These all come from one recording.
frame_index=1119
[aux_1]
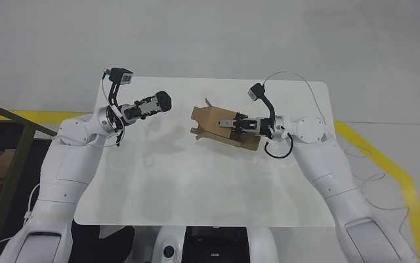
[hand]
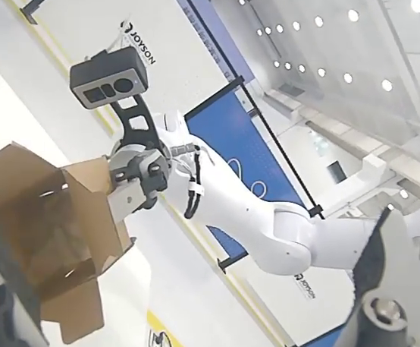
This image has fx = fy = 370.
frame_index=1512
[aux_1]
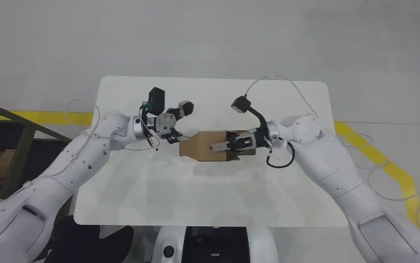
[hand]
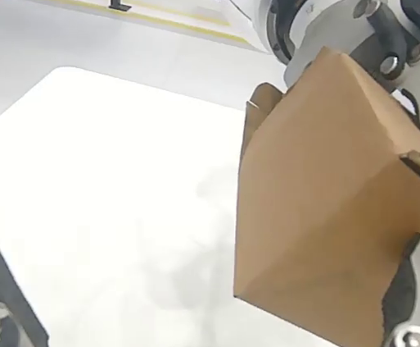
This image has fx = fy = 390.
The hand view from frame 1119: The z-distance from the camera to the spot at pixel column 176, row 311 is 2.3 m.
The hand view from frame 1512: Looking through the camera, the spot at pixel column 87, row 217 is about 0.4 m away.
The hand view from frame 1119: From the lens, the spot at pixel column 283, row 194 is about 3.5 m away.
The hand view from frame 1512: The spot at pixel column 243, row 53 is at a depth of 2.8 m.
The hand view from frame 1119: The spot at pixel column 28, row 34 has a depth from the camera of 2.7 m.
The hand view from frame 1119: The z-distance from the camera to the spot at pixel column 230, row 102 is 3.2 m.
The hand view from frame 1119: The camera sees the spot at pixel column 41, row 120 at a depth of 2.1 m.
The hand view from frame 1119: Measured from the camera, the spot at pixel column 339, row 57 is 6.6 m away.
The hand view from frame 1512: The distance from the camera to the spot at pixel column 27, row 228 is 0.4 m.
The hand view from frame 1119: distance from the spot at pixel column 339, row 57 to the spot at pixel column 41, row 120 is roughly 5.9 m
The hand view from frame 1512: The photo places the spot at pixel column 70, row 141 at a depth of 0.5 m.
